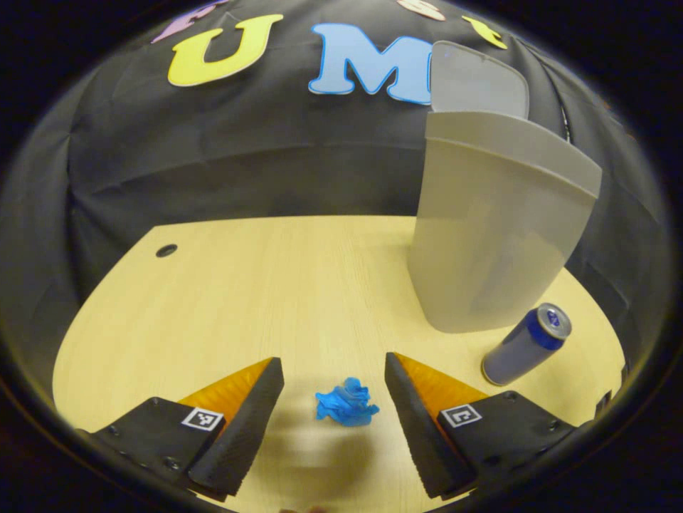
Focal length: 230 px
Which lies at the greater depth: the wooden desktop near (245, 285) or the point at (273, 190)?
The point at (273, 190).

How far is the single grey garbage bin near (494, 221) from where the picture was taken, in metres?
Approximately 0.163 m.

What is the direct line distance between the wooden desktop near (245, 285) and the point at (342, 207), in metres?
Approximately 0.422 m.

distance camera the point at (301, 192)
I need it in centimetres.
Approximately 61.2 cm.

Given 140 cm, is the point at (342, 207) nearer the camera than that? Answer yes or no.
Yes.

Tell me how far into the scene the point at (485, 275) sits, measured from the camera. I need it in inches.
Approximately 7.7 in.

